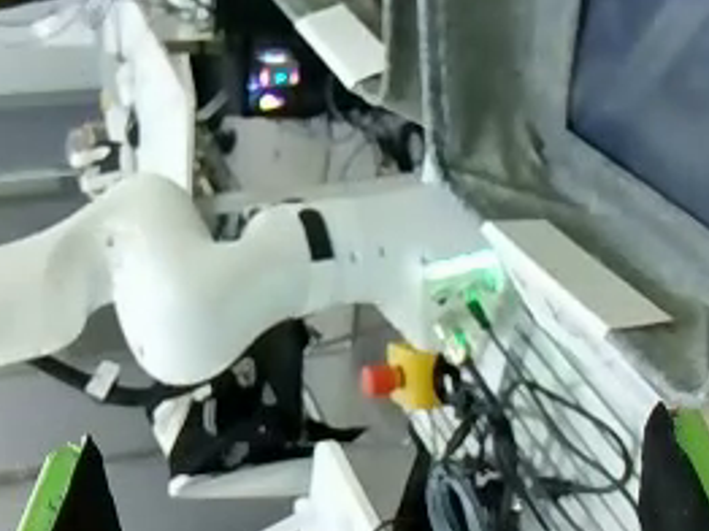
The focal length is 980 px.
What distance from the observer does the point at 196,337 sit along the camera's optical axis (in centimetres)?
88.5

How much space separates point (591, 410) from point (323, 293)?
0.935 feet

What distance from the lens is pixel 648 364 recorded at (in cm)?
45.5

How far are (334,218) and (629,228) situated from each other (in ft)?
1.479

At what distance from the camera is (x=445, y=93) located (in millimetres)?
612

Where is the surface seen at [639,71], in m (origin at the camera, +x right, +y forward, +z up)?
(0.165, 0.548, 0.111)

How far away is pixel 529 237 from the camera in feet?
1.846

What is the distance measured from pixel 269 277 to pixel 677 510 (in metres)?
0.821

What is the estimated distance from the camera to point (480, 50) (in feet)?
1.987

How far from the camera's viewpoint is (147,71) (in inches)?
90.98

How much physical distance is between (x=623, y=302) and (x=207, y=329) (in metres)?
0.476

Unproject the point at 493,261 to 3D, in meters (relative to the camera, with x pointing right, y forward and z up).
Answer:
(0.140, 0.984, 0.004)

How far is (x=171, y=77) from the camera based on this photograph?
2.161 m

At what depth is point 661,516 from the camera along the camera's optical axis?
0.132 m

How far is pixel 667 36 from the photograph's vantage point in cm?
52.2

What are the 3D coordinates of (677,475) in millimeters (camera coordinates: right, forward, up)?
(44, 127, -28)
